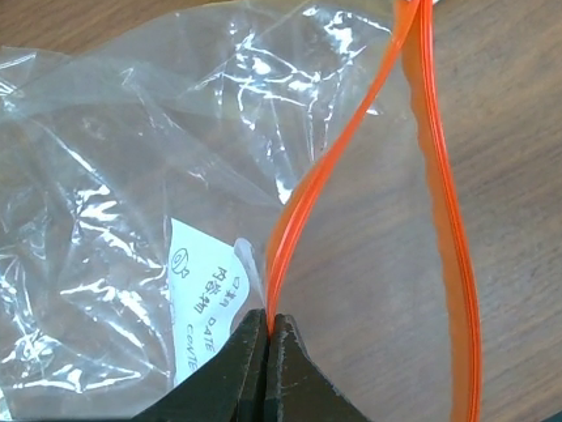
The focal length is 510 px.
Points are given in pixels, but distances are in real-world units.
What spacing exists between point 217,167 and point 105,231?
74 millimetres

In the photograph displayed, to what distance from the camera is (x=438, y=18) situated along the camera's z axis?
11.29 inches

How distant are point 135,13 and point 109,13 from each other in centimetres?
1.5

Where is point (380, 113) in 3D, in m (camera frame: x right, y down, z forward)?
(0.056, -0.055, 0.287)

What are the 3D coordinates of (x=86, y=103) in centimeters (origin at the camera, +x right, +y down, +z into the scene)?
(-11.1, -6.1, 29.9)

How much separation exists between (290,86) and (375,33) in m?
0.06

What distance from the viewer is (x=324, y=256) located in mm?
286

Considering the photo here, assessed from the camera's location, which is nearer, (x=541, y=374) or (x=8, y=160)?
(x=541, y=374)

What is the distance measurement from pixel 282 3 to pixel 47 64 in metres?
0.14

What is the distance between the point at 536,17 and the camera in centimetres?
28.3

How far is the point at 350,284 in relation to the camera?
0.28 metres

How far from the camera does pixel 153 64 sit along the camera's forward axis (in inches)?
11.74

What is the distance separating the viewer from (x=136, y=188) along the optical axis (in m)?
0.29

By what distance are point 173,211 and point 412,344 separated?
0.508 feet

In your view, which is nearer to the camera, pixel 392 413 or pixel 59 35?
pixel 392 413

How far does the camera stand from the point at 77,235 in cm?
29.4

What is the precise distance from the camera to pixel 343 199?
28.7 centimetres

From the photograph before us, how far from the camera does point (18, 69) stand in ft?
1.00

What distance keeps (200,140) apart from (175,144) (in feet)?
0.05

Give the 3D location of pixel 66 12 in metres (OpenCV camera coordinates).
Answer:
(-0.125, -0.115, 0.306)

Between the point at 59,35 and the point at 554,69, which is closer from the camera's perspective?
the point at 554,69
